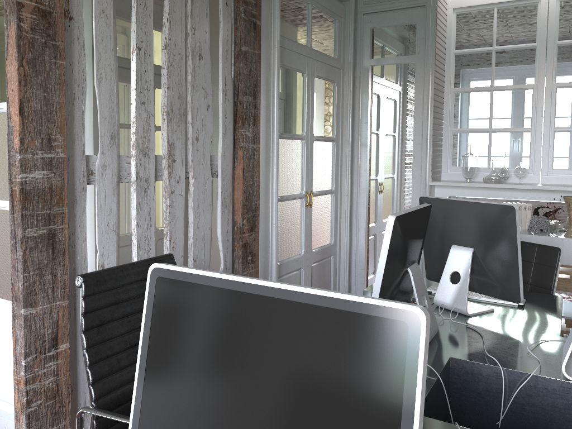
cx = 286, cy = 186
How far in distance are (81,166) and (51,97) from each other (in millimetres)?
290

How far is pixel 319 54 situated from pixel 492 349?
245cm

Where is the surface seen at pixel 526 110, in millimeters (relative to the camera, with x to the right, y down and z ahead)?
(1842, -586, 3789)

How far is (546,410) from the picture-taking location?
1528 millimetres

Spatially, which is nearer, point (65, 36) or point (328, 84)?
point (65, 36)

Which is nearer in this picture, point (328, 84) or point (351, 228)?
point (328, 84)

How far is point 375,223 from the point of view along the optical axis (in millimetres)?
4846

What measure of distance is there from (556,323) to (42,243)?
2.01 metres

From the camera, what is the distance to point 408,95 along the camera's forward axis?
17.7ft

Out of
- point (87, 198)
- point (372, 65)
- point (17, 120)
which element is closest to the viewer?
point (17, 120)

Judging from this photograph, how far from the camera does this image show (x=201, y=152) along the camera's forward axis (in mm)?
2507

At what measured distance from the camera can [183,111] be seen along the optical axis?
2378 millimetres

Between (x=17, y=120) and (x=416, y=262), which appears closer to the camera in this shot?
(x=17, y=120)

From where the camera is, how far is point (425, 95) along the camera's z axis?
379 centimetres

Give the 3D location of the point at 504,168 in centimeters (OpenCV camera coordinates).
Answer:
(165, -14, 374)

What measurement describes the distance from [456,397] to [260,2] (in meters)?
2.23

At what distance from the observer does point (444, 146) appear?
408cm

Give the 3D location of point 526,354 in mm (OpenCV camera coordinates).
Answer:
(824, 574, 1695)

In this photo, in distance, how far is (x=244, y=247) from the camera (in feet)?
9.20

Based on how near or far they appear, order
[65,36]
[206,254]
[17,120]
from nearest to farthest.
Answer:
[17,120], [65,36], [206,254]

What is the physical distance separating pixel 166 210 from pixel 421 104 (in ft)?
7.65

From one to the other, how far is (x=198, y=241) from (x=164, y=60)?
2.94ft

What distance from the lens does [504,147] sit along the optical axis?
3.88 m
